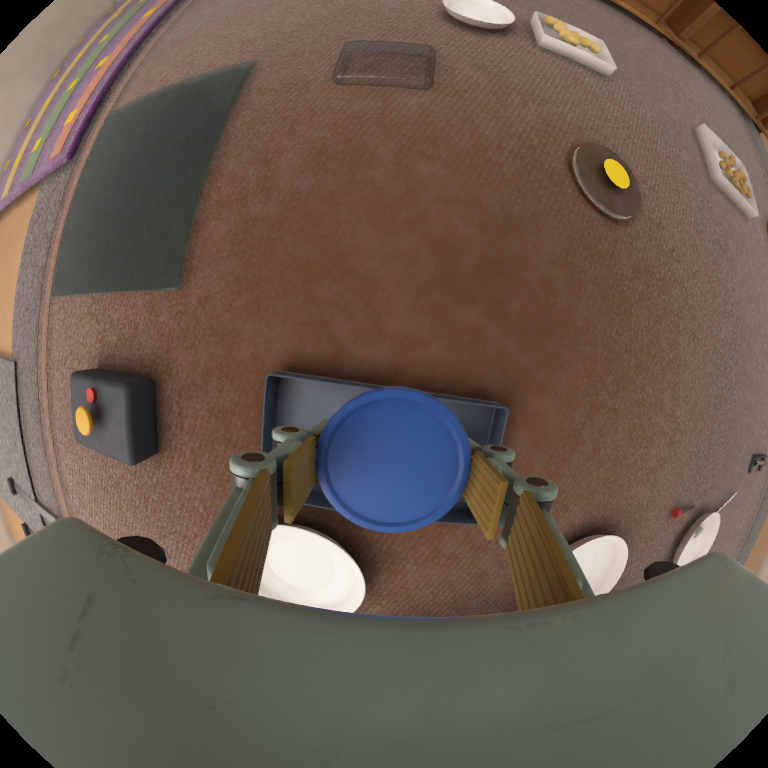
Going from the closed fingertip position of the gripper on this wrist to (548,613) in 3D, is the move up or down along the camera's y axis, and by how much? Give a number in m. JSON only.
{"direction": "up", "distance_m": 0.020}

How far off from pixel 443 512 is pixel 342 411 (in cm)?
8.4

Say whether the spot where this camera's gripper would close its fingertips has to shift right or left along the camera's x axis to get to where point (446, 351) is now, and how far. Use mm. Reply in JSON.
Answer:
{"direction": "right", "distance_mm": 91}

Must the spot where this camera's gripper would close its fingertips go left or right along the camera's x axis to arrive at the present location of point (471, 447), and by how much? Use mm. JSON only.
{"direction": "right", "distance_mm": 46}

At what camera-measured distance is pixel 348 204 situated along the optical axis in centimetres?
43.5

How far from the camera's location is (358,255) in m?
0.45

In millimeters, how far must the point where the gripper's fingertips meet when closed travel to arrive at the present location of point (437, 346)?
297

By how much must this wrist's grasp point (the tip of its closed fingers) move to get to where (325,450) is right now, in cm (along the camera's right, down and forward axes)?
(-3.8, -1.0, -3.1)

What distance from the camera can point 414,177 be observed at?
0.43m

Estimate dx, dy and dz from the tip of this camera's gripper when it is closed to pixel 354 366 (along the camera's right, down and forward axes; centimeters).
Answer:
(-5.1, -7.4, 27.3)

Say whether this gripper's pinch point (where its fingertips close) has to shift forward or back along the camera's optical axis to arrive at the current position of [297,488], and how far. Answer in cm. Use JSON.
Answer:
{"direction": "back", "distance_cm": 5.9}

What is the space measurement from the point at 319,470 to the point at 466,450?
8.3 centimetres

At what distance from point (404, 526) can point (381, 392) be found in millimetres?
82

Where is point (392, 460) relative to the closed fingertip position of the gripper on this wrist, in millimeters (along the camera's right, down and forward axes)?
(-1, -5, -29)

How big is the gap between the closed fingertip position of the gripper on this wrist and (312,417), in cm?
30.5

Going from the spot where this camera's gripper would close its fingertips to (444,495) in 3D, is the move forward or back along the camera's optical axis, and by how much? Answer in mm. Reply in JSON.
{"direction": "back", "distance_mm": 27}

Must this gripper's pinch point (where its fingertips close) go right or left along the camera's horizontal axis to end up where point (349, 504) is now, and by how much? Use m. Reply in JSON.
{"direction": "left", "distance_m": 0.026}

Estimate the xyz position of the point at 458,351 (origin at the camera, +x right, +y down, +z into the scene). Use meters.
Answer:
(0.116, -0.050, 0.462)

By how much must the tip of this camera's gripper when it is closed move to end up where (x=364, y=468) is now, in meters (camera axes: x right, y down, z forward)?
(-0.016, 0.000, -0.029)

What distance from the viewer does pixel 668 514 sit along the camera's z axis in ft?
1.65
